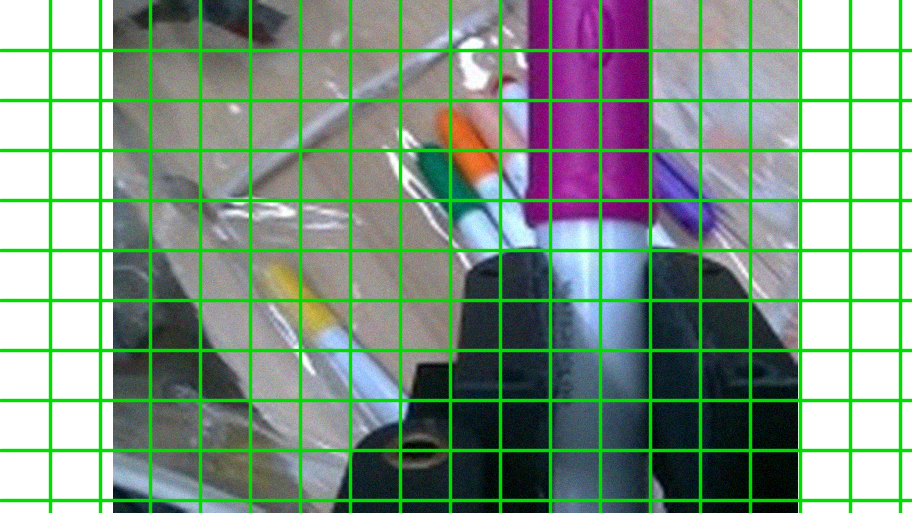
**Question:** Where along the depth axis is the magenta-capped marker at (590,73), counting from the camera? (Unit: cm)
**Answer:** 11.4

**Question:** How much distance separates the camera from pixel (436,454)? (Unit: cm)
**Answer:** 7.3

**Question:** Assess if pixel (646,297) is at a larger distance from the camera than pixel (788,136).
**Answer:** No

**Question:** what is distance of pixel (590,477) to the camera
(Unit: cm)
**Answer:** 9.9

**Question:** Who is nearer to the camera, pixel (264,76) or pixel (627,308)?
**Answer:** pixel (627,308)

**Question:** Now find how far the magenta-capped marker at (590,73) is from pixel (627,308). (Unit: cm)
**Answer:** 3.4

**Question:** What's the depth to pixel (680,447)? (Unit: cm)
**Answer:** 8.5

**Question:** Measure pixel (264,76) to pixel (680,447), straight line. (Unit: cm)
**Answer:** 40.1

